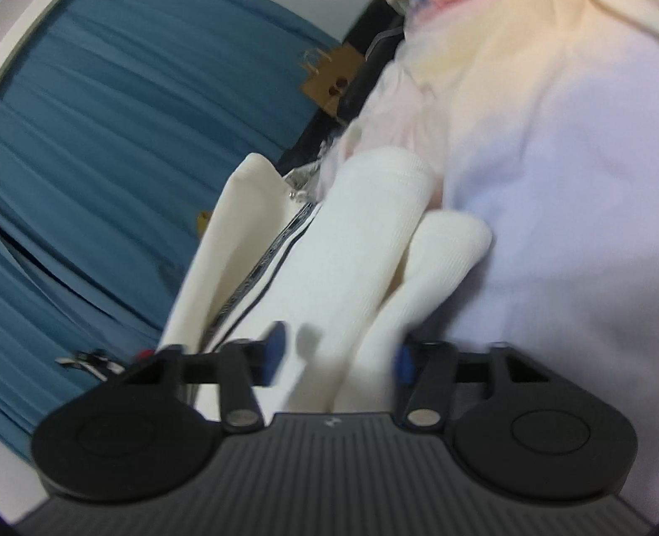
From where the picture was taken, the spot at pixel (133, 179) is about 44.9 inches away.
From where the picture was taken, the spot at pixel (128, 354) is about 47.0 inches away.
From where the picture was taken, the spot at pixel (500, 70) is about 5.4 inches away.
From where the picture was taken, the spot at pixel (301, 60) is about 52.0 inches away.
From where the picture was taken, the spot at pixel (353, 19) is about 45.2 inches away.
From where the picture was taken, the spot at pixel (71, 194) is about 40.4 inches away.
